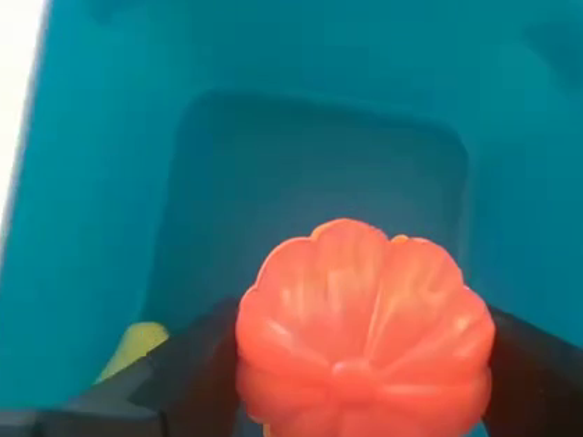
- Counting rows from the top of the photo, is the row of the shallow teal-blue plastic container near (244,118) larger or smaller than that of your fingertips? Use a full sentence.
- The row number is smaller for the shallow teal-blue plastic container near (244,118).
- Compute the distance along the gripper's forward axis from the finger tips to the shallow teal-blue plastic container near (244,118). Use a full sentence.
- Projected onto the approach axis, the distance from the fingertips to the shallow teal-blue plastic container near (244,118) comes to 77 mm.
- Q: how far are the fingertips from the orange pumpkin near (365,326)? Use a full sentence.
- From the end effector fingertips to the orange pumpkin near (365,326) it is 25 mm.
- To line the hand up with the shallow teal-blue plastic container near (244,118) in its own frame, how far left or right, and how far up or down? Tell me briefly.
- You'd move 31 mm to the left and 42 mm up.
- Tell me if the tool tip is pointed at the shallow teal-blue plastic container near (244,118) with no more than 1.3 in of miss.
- no
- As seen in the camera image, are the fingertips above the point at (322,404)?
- Yes.
